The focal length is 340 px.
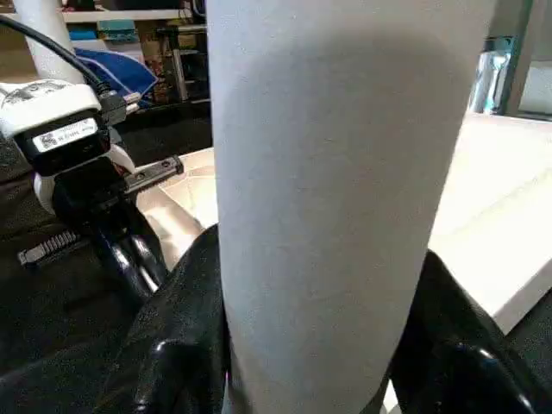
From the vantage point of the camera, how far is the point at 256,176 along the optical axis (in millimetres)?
52

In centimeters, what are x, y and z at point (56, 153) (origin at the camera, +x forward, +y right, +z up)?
(17.8, -11.6, 2.9)

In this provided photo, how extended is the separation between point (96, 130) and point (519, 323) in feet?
0.89

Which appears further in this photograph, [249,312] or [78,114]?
[78,114]

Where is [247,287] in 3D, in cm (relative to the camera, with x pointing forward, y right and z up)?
(6.0, -0.5, -1.4)

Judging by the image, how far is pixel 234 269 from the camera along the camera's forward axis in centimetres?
6.1

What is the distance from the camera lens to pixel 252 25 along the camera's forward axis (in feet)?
0.15

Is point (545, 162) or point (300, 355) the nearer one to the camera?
point (300, 355)

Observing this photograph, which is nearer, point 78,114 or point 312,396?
point 312,396

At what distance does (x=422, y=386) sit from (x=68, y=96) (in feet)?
0.67

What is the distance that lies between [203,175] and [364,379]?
36.1 centimetres

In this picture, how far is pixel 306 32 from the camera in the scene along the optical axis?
42 mm

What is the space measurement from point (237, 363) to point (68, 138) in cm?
16.2

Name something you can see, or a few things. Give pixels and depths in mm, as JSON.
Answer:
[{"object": "leg", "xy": [345, 172], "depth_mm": 49}]

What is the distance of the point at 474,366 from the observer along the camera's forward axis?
0.06m

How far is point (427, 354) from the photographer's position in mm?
62

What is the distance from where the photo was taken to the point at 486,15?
0.04m

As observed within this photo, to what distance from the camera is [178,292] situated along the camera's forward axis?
0.212 feet
